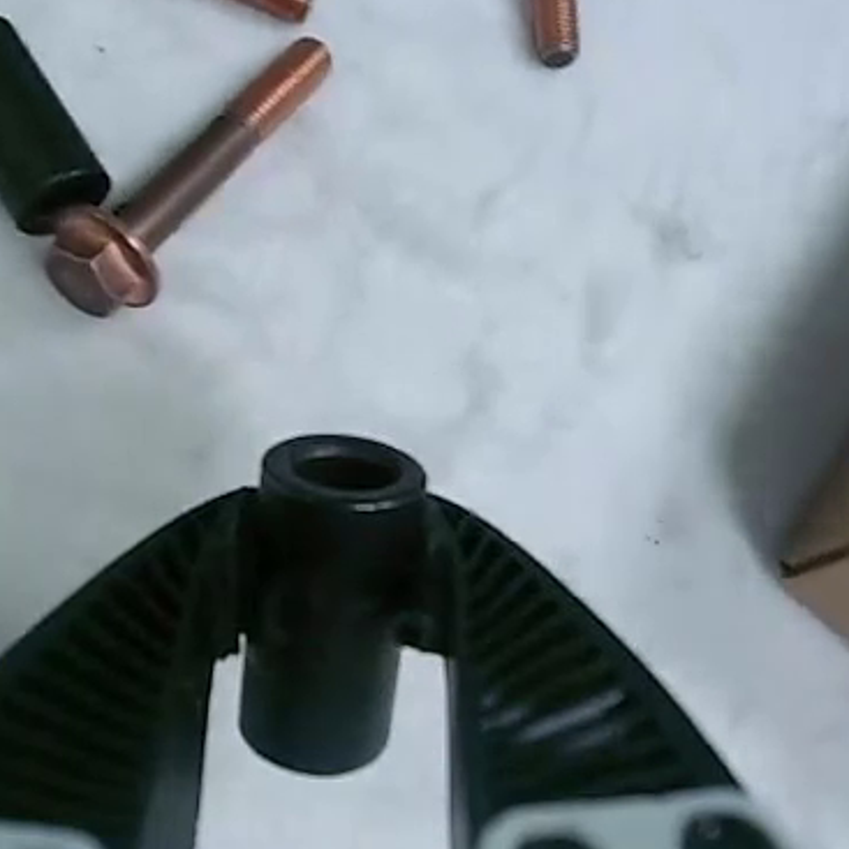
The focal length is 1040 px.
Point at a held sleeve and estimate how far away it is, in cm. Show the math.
Position in the image: (338, 618)
Edge pixels: (325, 776), (355, 438)
Size in pixels = sqrt((355 - 325)^2 + (776 - 438)^2) = 339 px
True size ≈ 4.1 cm
Depth = focal length * true size / size in pixels = 1040 * 4.1 / 339 = 12.6 cm
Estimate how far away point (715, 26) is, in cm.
25.3
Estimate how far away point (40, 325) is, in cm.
17.5
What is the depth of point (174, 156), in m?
0.19
